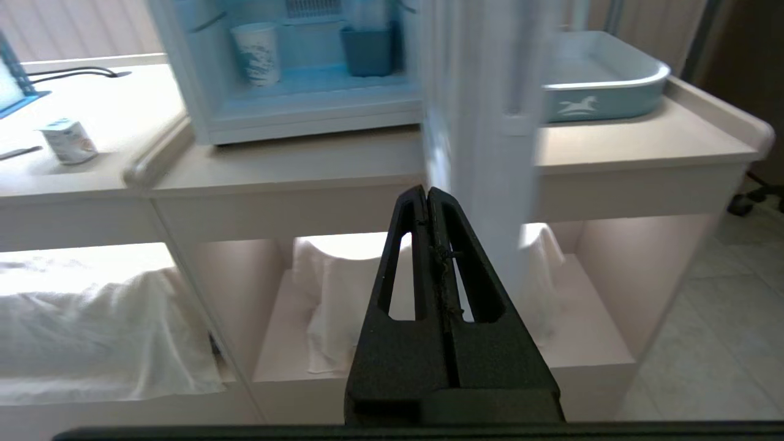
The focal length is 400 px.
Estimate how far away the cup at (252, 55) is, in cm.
66.3
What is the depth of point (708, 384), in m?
1.19
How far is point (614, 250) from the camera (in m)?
0.89
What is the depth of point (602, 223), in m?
0.93
